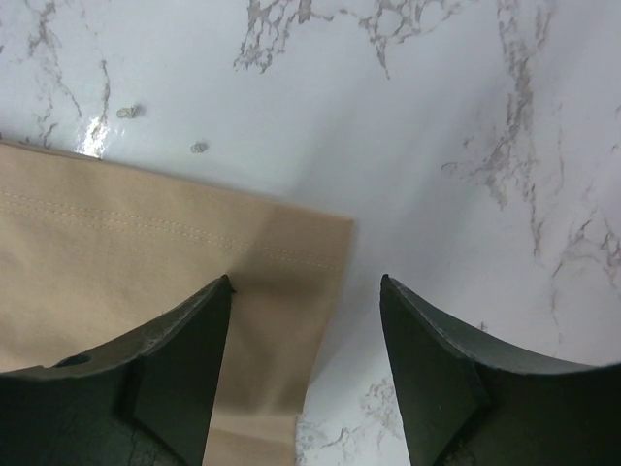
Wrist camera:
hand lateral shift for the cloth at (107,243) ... 3.0 inches left
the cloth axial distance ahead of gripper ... 0.4 inches
